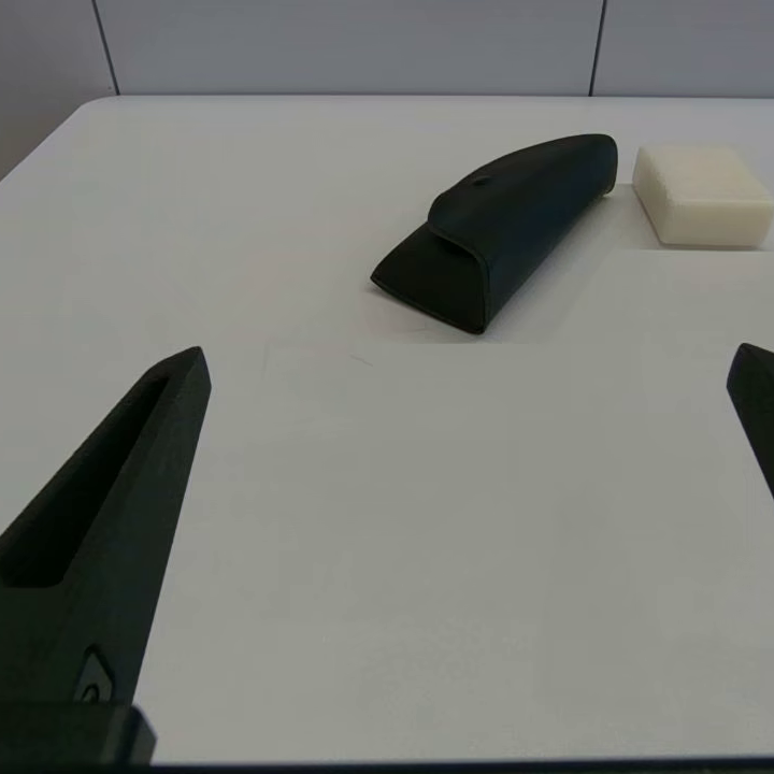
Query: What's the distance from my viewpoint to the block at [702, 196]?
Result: 38.2 cm.
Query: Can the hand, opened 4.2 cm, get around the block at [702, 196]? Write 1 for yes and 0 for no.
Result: 0
